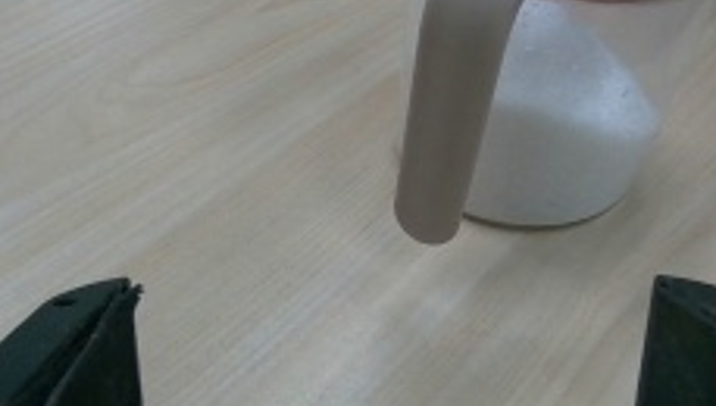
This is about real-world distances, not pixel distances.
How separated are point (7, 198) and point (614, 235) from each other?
187 mm

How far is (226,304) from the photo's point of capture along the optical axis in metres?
0.183

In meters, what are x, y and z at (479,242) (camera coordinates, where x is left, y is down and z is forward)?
(-0.036, 0.012, 0.204)

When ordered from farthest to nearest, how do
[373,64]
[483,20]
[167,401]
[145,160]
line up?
[373,64]
[145,160]
[167,401]
[483,20]

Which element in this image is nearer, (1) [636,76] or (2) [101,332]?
(2) [101,332]

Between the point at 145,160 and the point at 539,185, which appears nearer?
the point at 539,185

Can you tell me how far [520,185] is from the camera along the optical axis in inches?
7.66

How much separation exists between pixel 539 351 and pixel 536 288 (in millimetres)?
21

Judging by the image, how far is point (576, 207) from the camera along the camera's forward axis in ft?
0.665

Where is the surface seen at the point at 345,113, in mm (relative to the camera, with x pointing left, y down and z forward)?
(5, -31, 247)

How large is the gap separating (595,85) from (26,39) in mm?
218

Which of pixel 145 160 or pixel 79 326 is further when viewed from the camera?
pixel 145 160

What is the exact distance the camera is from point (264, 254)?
0.197 m

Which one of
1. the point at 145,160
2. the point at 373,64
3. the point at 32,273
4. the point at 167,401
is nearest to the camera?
the point at 167,401

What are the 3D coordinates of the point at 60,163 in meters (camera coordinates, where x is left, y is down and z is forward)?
(0.097, -0.013, 0.220)

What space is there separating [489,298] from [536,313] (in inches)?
0.52

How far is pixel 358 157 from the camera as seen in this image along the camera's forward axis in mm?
230

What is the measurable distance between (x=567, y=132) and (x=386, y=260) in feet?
0.199

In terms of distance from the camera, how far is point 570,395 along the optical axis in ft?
0.551

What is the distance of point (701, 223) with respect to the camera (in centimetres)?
21.5

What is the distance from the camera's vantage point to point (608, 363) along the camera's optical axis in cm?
17.5

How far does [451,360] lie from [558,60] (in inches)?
3.10

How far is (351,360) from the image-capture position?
17.2 centimetres
